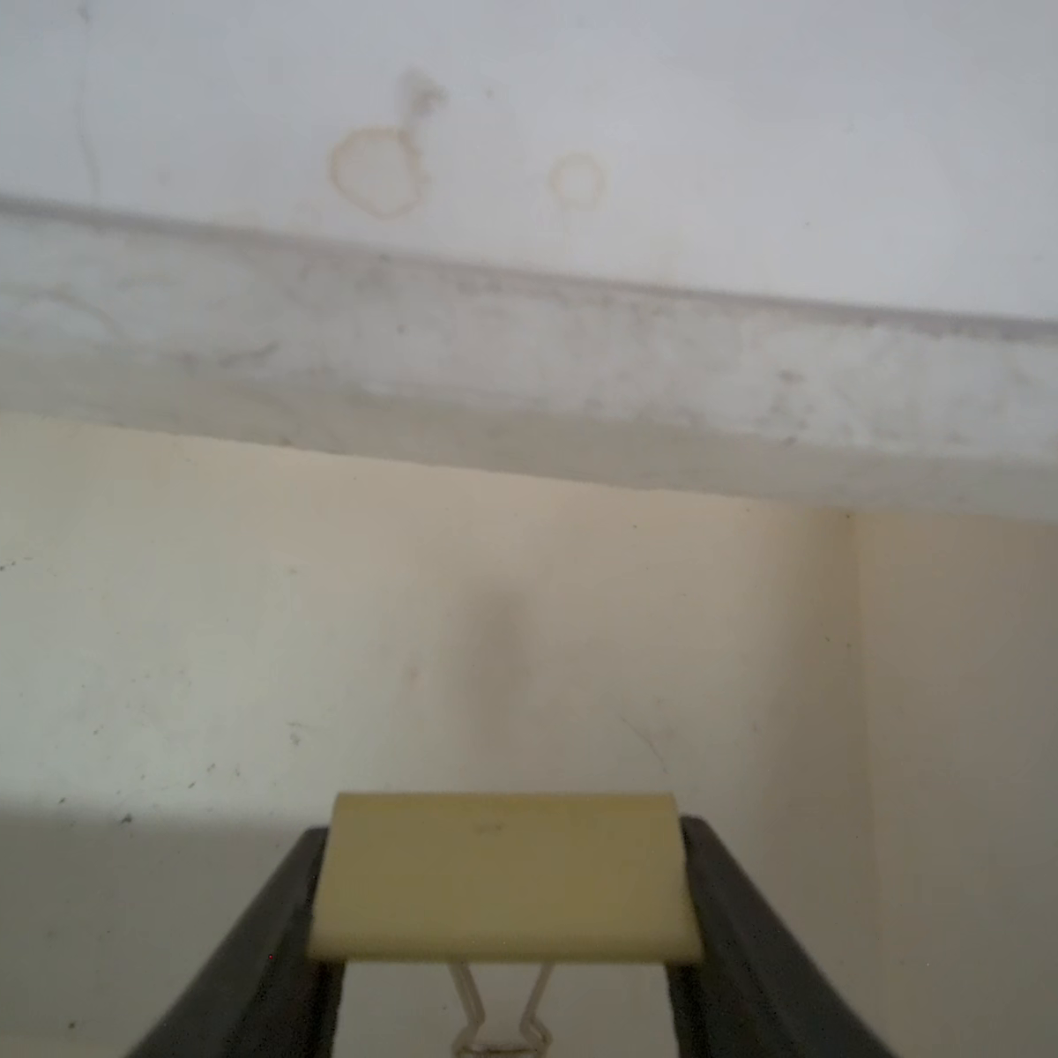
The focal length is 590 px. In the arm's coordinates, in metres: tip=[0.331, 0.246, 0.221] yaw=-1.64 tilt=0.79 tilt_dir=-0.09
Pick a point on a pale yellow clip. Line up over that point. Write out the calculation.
Pale yellow clip: pixel (506, 880)
Spot straight below the gripper: (501, 855)
Offset right in the image ≈ 0.000 m
Offset up in the image ≈ 0.001 m
Image right, in the arm's axes = (cos(yaw), sin(yaw)) = (cos(-1.64), sin(-1.64)) = (-0.069, -0.998)
Image up, in the arm's axes = (-sin(yaw), cos(yaw)) = (0.998, -0.069)
Move = offset right * image right + offset up * image up = 0.000 * (-0.069, -0.998) + 0.001 * (0.998, -0.069) = (0.001, 0.000) m
Target = tip + move = (0.331, 0.246) + (0.001, 0.000) = (0.332, 0.246) m
Length of the move = sqrt(0.001^2 + 0.000^2) = 0.001 m
Lined up before the move (within 0.02 m)? 0.001 < 0.02, so yes
